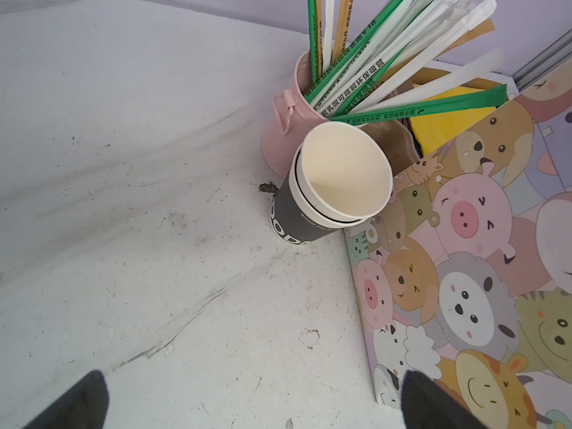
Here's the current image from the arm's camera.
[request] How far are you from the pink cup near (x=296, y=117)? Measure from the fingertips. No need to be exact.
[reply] The gap is 26 cm.
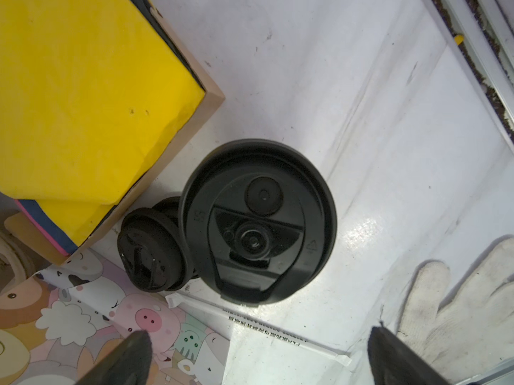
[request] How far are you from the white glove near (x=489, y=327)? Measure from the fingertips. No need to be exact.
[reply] The gap is 31 cm.
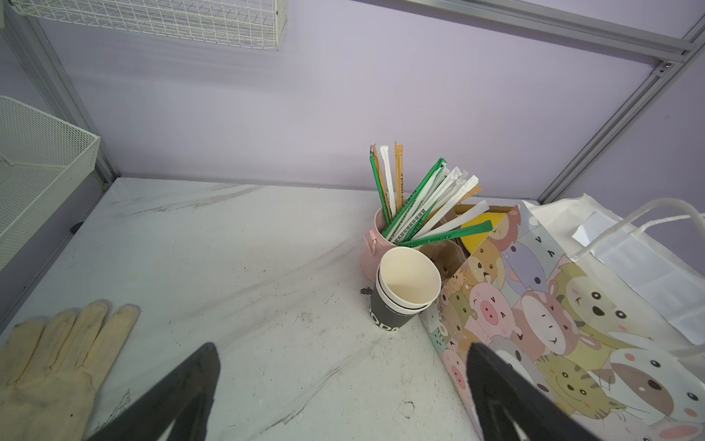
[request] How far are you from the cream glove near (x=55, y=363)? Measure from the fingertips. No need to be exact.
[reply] The gap is 45 cm.
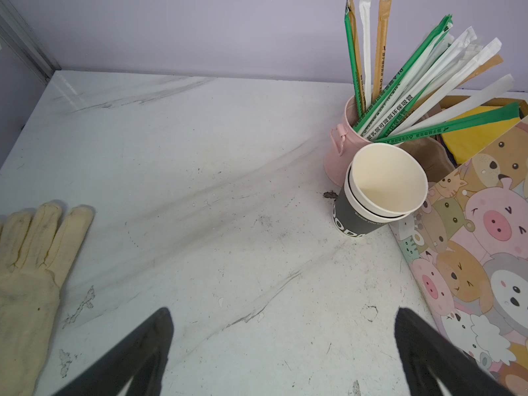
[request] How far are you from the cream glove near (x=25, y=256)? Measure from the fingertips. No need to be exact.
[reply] The gap is 39 cm.
